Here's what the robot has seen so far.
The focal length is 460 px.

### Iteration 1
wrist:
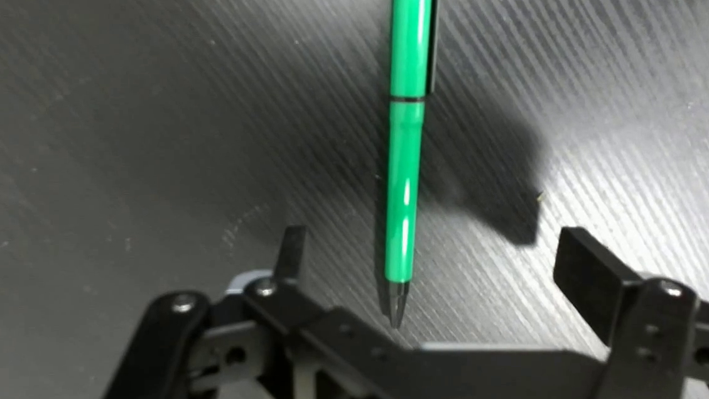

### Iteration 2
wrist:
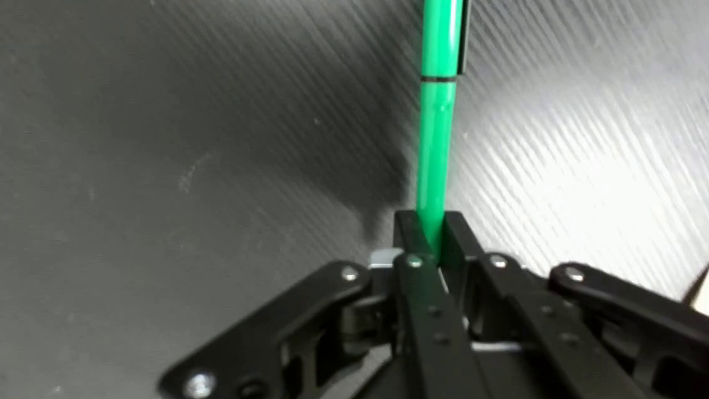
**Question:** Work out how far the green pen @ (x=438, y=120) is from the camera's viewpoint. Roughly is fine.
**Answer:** about 0.15 metres

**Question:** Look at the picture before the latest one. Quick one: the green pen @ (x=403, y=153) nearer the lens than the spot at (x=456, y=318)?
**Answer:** yes

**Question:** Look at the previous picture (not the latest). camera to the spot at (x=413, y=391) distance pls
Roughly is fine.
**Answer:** about 0.07 metres

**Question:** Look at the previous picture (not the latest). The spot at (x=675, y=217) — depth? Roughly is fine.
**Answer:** about 0.17 metres

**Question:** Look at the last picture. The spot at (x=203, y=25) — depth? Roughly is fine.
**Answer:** about 0.16 metres

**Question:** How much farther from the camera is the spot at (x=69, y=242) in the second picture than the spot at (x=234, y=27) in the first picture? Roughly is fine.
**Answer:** 0.05 metres

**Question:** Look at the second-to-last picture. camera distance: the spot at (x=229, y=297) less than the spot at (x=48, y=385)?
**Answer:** yes

